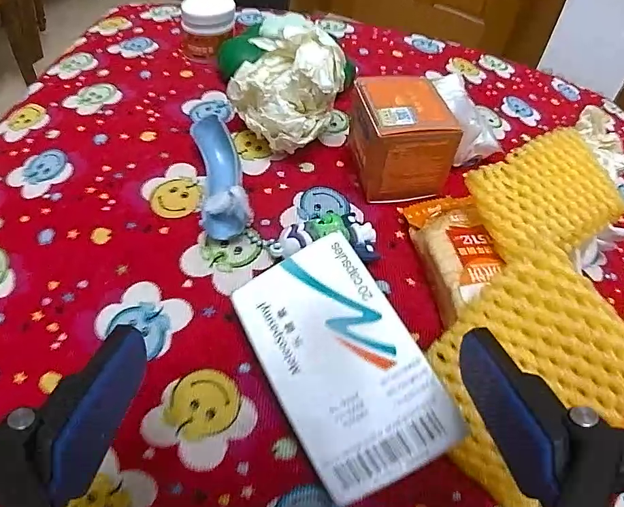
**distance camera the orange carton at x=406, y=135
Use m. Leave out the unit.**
0.179

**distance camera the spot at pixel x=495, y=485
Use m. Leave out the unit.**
0.126

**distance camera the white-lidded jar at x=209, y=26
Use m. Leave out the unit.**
0.255

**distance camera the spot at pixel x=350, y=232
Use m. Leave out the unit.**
0.189

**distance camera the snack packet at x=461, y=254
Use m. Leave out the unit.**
0.176

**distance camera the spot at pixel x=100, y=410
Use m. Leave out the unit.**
0.079

